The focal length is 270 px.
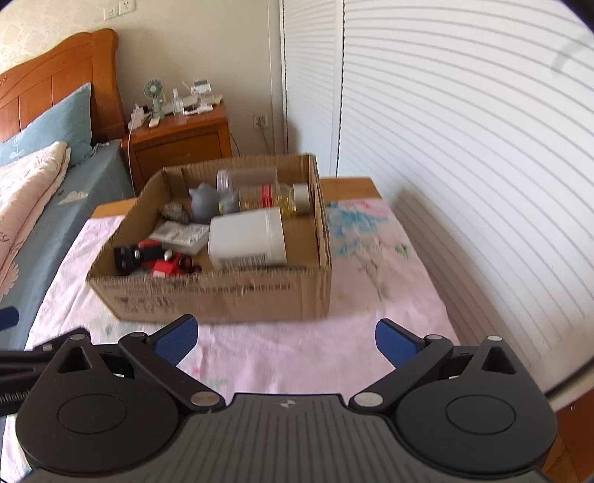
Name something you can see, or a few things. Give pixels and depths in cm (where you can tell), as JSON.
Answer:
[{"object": "black block", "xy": [124, 256], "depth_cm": 28.1}, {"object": "red band", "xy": [267, 196]}, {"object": "white plastic container", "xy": [246, 238], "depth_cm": 29.2}, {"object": "red toy", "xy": [168, 266], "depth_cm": 25.9}, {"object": "open cardboard box", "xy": [222, 297], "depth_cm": 24.5}, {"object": "wooden nightstand", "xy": [178, 141], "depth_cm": 102.0}]

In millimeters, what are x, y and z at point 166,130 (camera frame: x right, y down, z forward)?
(-496, -508, 975)

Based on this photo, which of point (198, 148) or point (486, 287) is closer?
point (486, 287)

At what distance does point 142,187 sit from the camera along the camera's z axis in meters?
1.109

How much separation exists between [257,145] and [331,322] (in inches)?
57.53

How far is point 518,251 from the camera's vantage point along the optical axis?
0.277 metres

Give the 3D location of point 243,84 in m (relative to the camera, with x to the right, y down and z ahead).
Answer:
(-0.236, -0.908, 1.264)

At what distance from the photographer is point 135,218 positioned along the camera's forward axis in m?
0.334

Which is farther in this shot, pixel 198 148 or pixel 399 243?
pixel 198 148

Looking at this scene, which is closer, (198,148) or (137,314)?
(137,314)

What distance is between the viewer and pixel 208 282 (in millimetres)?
231

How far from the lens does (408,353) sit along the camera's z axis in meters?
0.095

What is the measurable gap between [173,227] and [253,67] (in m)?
1.271

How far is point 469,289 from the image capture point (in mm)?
392

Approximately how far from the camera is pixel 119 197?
932mm

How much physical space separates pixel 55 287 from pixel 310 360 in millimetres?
402

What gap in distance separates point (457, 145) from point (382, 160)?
0.239 meters

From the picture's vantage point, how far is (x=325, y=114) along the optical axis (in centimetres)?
86.3
